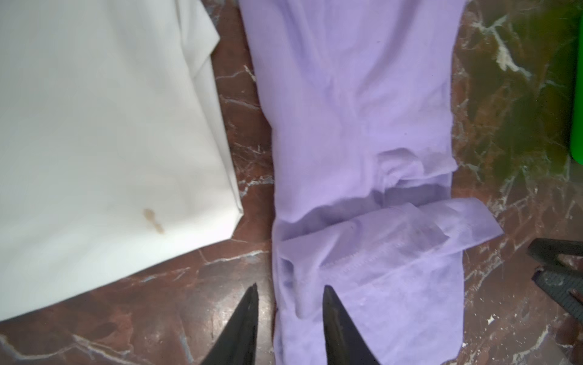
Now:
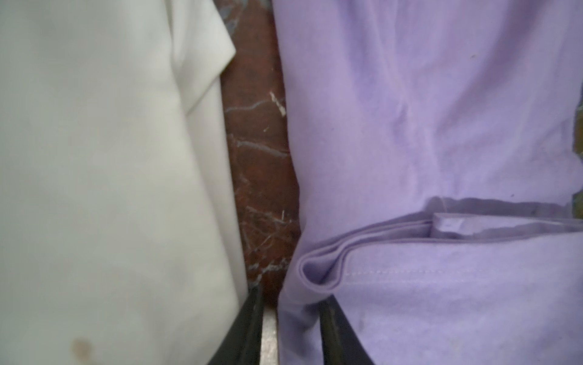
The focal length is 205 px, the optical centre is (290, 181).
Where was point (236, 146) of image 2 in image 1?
[225, 102]
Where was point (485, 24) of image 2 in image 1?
[380, 17]
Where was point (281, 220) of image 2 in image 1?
[257, 151]
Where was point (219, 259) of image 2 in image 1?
[221, 168]
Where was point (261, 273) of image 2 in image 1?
[247, 186]
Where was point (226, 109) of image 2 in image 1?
[216, 77]
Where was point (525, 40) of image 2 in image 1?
[404, 29]
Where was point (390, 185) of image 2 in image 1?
[324, 123]
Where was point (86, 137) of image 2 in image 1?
[141, 91]
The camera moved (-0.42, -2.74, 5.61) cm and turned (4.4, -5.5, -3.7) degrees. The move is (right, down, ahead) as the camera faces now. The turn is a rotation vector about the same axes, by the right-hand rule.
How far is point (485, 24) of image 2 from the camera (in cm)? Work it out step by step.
Same point in image 1: (380, 17)
Lens distortion: small, but non-square pixels can throw off triangulation
Estimated depth ≈ 9.8 cm
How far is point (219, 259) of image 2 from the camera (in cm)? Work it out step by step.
Same point in image 1: (221, 168)
Lens distortion: small
With the camera's turn undone = (221, 168) rotated by (-4.4, 5.5, 3.7) degrees = (243, 180)
Disparity in y = 180 - 259 = -79 px
Pixels from centre = 180 - 181 = -1 px
Depth = (focal length × move down - pixels from centre × move ahead) / disparity = (205 × (-2.74) - (-1) × 5.61) / (-79) = (-561.7 - (-5.61)) / (-79) = -556.09 / (-79) = 7.0 cm
